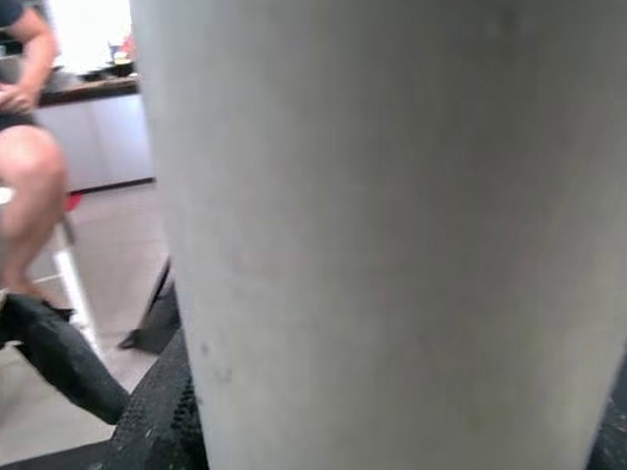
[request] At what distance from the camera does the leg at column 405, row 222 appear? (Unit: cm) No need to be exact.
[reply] 4 centimeters.
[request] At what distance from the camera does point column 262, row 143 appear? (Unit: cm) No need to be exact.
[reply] 4 centimeters.
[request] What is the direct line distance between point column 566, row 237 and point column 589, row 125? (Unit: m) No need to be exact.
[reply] 0.01 meters.
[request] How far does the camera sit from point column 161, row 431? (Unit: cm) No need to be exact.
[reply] 6 centimeters.
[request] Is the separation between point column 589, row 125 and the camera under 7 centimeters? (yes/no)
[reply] Yes.
